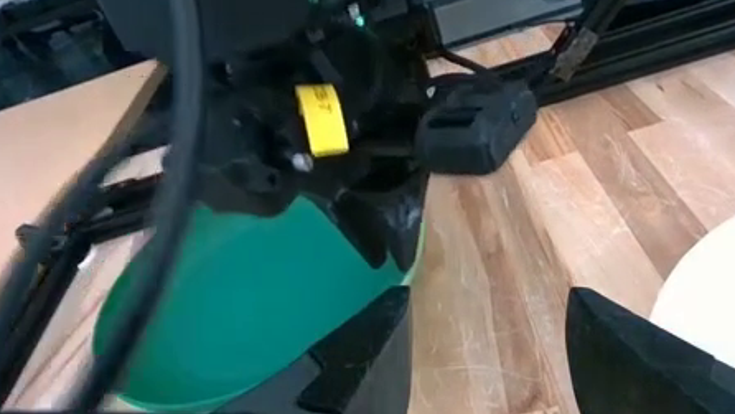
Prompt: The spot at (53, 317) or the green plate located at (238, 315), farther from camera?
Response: The spot at (53, 317) is further.

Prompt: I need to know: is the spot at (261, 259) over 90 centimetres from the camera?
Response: No

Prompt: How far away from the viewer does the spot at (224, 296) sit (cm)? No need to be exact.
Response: That's 43 centimetres.

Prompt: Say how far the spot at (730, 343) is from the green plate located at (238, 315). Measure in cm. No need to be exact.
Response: About 33 centimetres, straight-line.

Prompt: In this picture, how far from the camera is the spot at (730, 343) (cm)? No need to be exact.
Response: Close to 24 centimetres.

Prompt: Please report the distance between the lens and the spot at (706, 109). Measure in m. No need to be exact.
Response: Around 0.42 metres.

